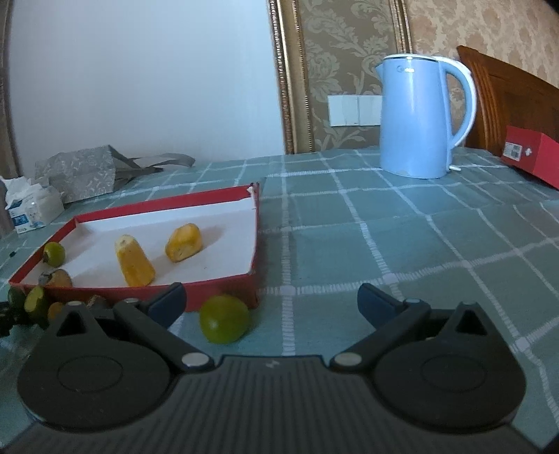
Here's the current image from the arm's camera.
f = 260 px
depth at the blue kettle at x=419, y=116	386 mm
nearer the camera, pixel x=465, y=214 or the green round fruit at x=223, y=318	the green round fruit at x=223, y=318
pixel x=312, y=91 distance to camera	645 mm
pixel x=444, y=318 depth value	72 mm
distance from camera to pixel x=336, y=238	280 mm
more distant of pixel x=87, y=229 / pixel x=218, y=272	pixel x=87, y=229
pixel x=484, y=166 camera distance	464 mm
